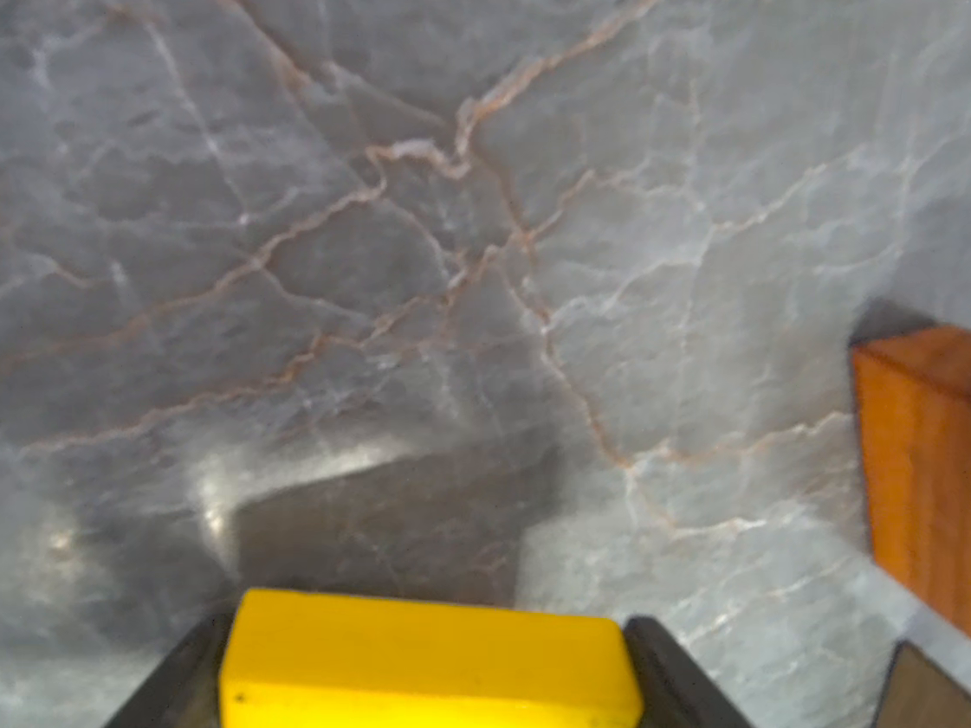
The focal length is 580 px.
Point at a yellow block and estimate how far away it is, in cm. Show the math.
Position in the image: (384, 702)
Edges: (220, 690), (635, 724)
Size in pixels = √((635 - 220)² + (724 - 690)²) = 416 px
True size ≈ 5.8 cm
Depth = focal length · true size / size in pixels = 580 · 5.8 / 416 = 8.1 cm
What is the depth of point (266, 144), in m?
0.072
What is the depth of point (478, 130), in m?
0.079
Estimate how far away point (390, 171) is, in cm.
7.8
